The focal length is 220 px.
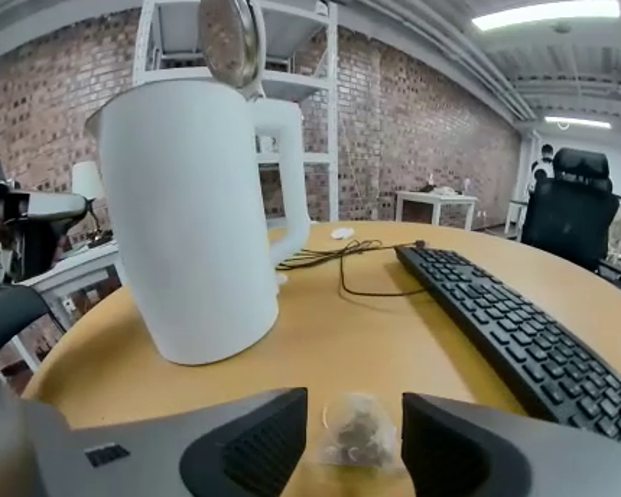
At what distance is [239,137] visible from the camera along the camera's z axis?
6.65 inches

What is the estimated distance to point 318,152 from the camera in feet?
5.97

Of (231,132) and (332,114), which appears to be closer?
(231,132)

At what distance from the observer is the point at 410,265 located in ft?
0.93

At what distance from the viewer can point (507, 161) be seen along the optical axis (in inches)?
126.99

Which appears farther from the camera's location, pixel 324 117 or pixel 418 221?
pixel 418 221

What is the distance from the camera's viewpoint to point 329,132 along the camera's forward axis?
1185mm

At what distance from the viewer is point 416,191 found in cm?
237.5

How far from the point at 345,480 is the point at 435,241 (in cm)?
49.1

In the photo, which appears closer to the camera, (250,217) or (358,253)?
(250,217)

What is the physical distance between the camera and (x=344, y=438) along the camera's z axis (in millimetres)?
96

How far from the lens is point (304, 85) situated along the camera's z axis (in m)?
1.05

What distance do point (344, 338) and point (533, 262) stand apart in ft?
1.46

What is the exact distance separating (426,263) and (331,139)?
1.12m

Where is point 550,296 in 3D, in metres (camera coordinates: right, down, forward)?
(0.338, 0.055, 0.191)

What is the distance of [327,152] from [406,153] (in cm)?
96.2

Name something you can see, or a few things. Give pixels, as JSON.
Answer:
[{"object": "tea bag", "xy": [360, 435]}]

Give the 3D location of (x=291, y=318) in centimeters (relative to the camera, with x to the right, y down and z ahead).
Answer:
(-2.2, 7.4, 22.7)
